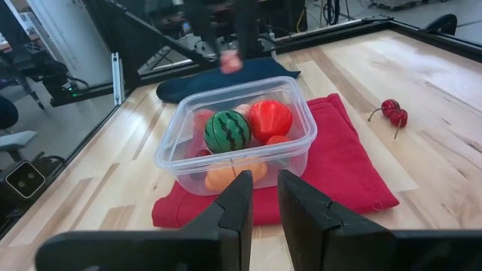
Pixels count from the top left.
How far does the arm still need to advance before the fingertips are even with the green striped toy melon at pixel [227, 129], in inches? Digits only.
7.4
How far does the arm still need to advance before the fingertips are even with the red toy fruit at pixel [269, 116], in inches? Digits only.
8.2
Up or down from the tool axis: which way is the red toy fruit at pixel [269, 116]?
down
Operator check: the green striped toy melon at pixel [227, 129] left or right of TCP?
left
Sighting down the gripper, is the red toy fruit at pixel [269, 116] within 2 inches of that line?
yes
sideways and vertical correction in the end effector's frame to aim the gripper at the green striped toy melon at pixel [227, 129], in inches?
left 1.1, down 1.6
